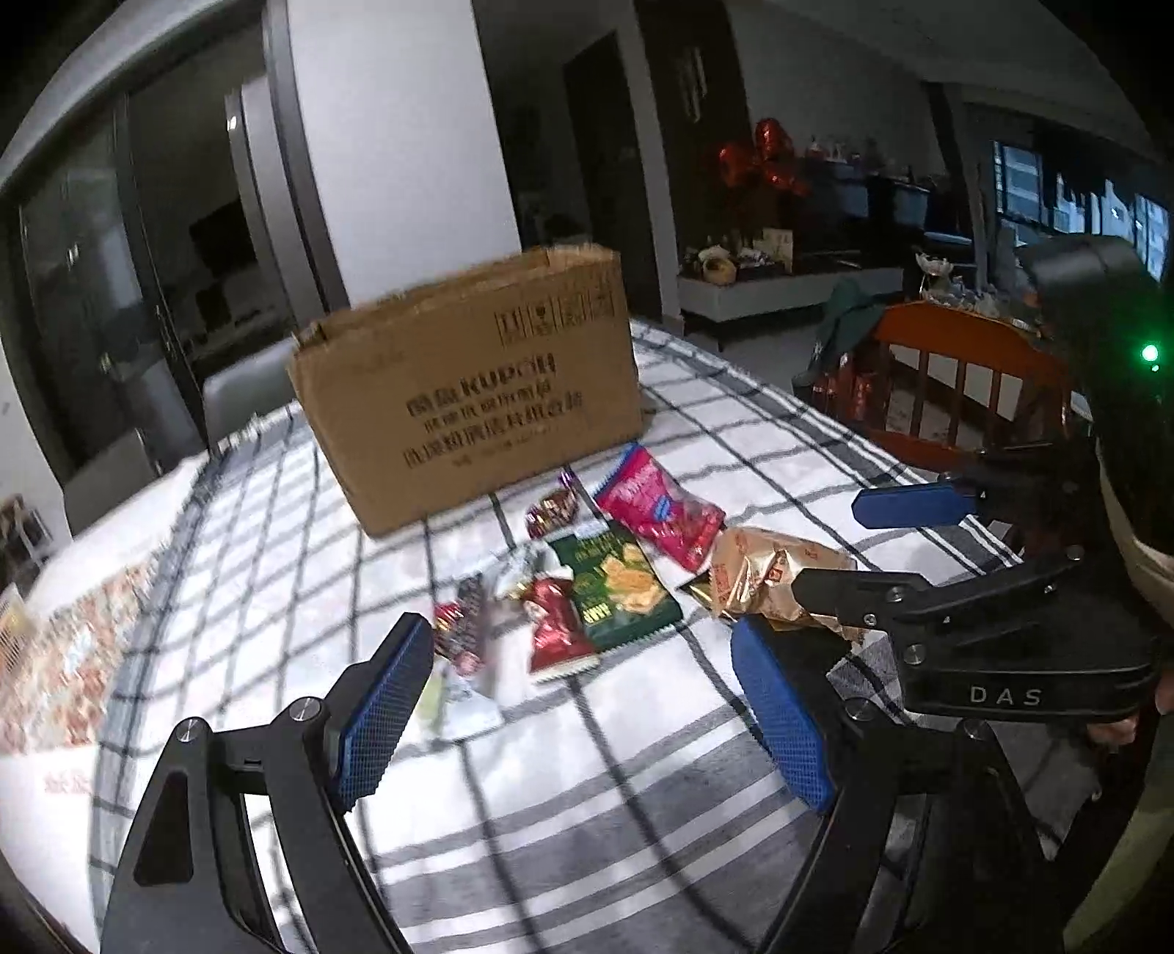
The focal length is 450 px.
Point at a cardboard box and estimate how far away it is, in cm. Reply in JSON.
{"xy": [454, 389], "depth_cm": 28.0}
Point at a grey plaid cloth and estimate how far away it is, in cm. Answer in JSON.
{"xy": [625, 813], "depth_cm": 15.3}
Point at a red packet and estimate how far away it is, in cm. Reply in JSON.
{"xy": [682, 525], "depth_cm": 25.5}
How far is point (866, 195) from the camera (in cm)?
229.3
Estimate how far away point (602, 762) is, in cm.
17.4
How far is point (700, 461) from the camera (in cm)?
33.1
